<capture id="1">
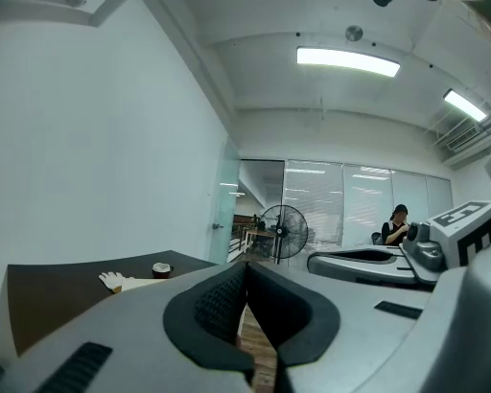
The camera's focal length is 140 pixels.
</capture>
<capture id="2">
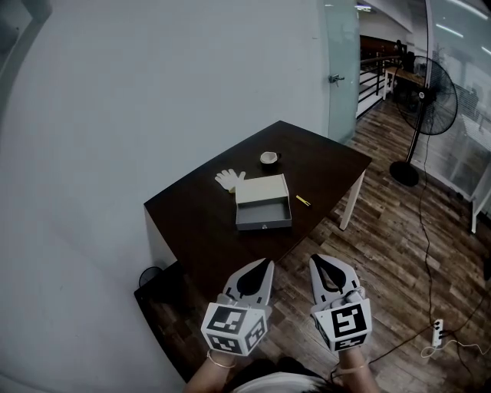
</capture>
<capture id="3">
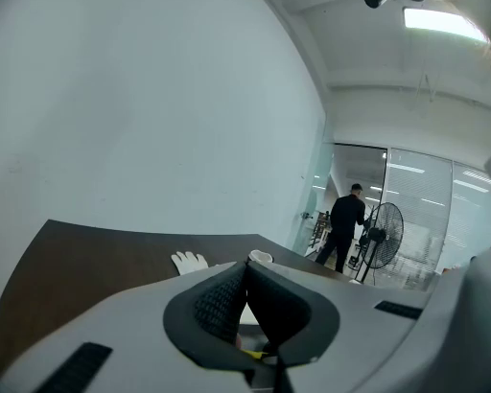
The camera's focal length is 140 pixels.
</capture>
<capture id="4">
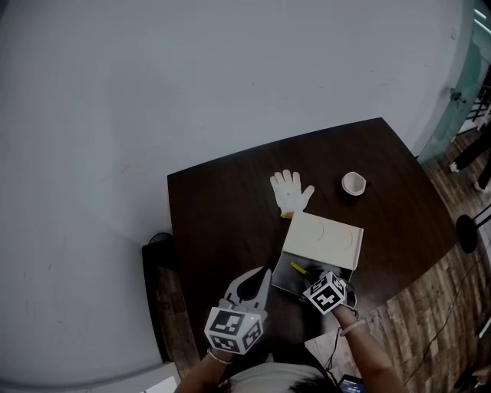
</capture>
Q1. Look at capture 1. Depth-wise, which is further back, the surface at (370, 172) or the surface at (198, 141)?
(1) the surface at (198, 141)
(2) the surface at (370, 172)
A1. 2

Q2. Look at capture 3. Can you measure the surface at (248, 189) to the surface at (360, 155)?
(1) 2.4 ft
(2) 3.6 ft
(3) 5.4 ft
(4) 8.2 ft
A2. 4

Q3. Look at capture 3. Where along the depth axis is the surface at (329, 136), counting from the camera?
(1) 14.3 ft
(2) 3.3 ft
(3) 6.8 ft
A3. 3

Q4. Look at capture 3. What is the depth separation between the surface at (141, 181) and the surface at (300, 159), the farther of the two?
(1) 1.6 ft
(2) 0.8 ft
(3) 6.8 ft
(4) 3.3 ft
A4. 4

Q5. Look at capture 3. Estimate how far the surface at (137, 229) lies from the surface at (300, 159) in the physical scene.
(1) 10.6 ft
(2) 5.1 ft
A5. 2

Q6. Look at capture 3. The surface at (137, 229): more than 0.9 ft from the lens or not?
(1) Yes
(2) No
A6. 1

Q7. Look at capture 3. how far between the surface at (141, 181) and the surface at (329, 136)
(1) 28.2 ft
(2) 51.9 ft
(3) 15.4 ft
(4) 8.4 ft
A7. 4

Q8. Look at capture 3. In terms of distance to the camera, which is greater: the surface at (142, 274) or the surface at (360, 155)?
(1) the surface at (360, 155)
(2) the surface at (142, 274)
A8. 1

